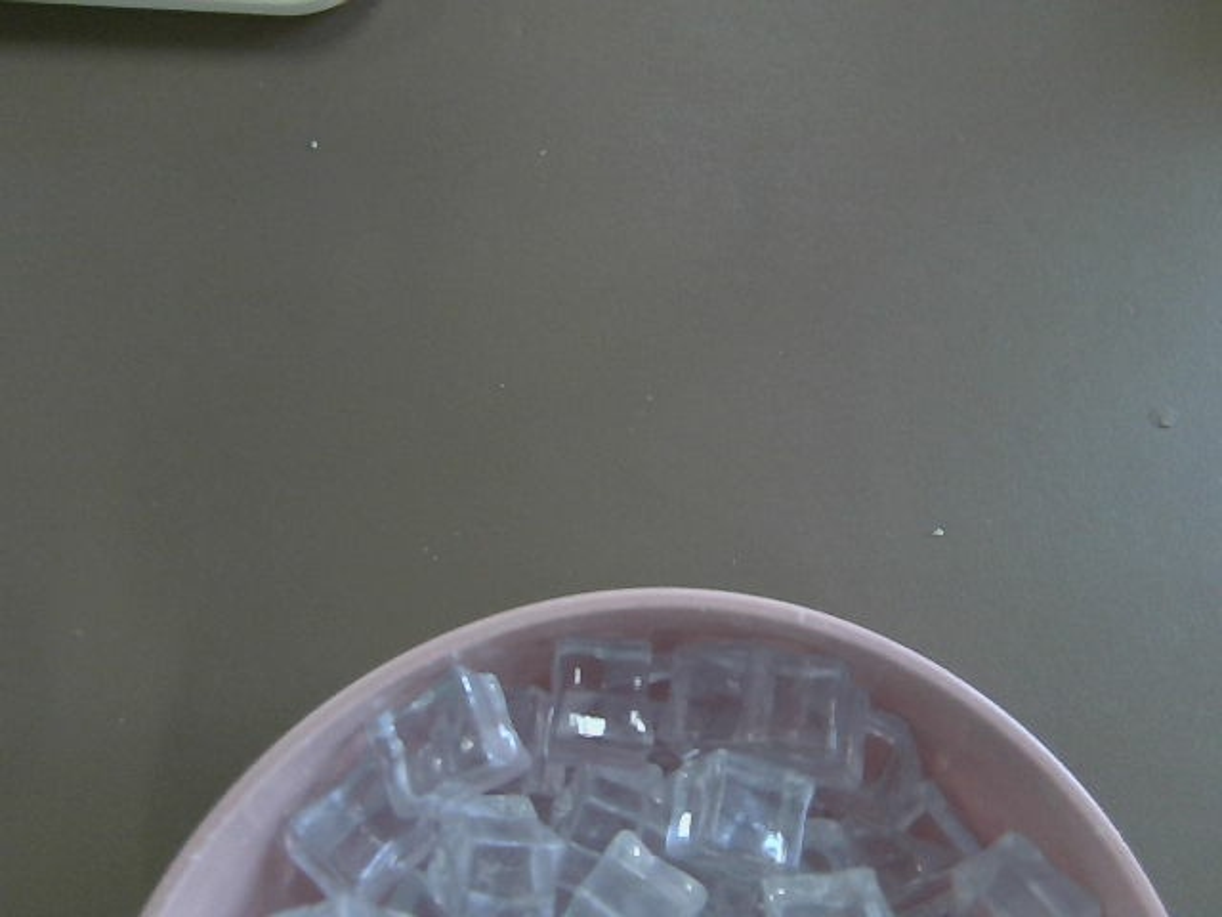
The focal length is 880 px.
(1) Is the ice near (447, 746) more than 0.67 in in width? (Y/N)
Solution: Y.
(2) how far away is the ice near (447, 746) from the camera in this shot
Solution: 7.2 in.
